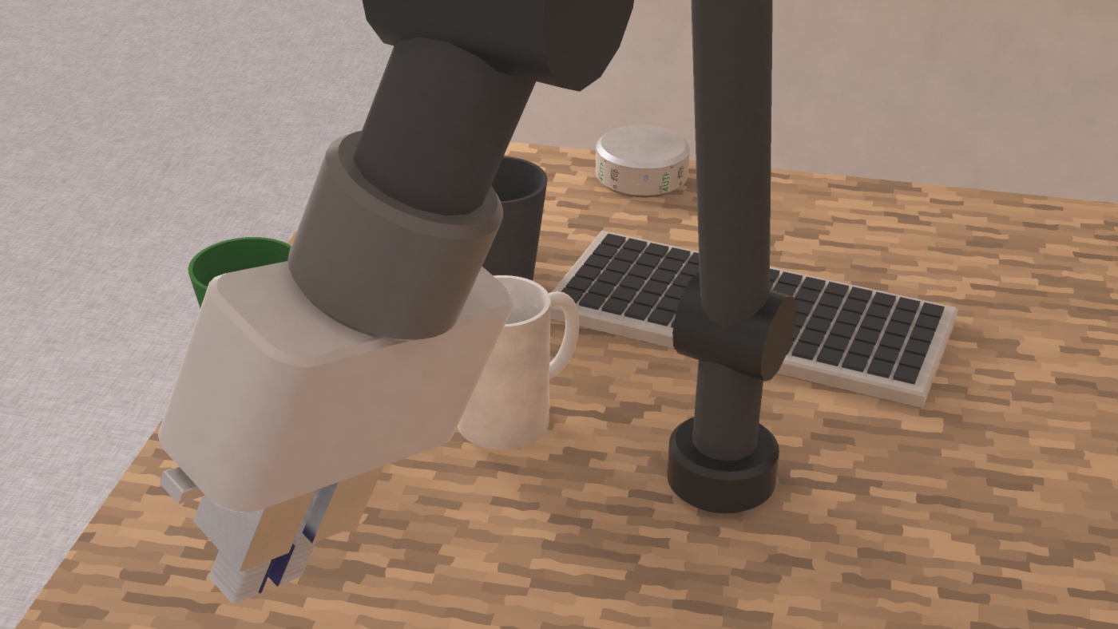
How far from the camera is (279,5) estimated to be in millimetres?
3779

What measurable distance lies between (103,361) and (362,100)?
105.5 centimetres

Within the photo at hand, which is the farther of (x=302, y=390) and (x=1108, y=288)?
(x=1108, y=288)

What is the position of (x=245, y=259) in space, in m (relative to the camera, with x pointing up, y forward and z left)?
(0.042, 1.148, 0.236)

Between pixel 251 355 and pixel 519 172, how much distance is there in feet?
2.545

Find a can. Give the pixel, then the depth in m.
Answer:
[642, 160], 1.355 m

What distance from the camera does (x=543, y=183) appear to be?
1.176 meters

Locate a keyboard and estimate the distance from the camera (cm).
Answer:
[827, 327], 116.3 cm

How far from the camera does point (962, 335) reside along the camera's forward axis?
118.7 cm

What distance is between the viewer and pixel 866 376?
1.114 metres

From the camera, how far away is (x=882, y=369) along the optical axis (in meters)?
1.115

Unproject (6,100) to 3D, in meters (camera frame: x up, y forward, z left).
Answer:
(0.463, 3.294, 1.193)

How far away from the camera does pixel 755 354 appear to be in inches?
36.59

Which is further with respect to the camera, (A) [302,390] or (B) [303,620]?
(B) [303,620]

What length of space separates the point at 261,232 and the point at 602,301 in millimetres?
1739

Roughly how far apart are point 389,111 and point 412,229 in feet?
0.115

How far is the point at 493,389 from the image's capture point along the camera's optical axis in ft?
3.379

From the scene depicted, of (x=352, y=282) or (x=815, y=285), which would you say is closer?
(x=352, y=282)

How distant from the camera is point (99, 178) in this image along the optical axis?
9.826 ft
